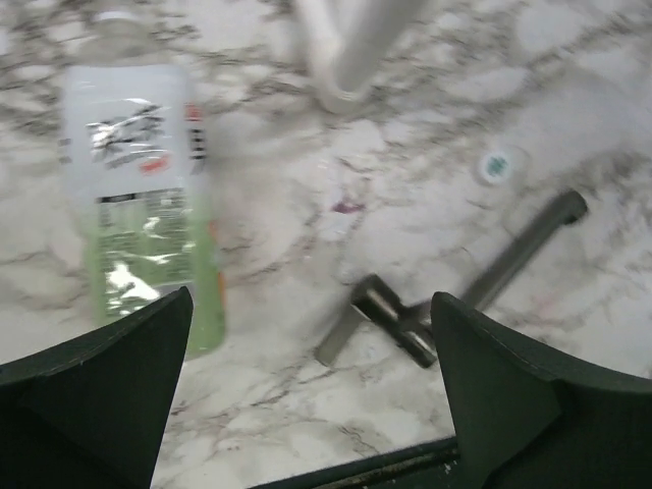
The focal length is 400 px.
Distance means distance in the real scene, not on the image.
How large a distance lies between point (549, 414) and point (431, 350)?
0.250 metres

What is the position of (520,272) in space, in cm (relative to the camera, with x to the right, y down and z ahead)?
(16.6, 2.0, 34.6)

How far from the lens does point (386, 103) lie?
1.046 feet

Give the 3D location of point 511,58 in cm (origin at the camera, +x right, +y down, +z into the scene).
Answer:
(15.4, -16.1, 33.4)

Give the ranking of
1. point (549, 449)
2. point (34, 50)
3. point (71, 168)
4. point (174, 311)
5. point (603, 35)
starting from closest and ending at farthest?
point (549, 449) < point (174, 311) < point (71, 168) < point (34, 50) < point (603, 35)

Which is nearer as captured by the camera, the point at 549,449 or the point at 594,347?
the point at 549,449

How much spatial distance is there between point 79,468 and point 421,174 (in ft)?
0.969

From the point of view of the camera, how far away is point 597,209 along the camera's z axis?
1.167ft

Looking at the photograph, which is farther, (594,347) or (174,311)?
(594,347)

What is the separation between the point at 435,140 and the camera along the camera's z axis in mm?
327

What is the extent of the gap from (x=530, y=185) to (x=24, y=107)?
15.56 inches

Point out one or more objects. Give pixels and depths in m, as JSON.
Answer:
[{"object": "green-labelled bottle", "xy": [143, 204], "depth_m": 0.224}, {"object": "white cap", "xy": [495, 165], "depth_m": 0.337}, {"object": "counter", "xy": [295, 234], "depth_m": 0.313}]

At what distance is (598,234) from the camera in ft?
1.172

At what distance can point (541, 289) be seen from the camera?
13.81 inches

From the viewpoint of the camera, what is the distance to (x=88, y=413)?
85 millimetres

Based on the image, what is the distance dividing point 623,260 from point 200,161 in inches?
14.77

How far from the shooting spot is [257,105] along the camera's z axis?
30.2 centimetres

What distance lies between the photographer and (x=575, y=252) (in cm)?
35.4
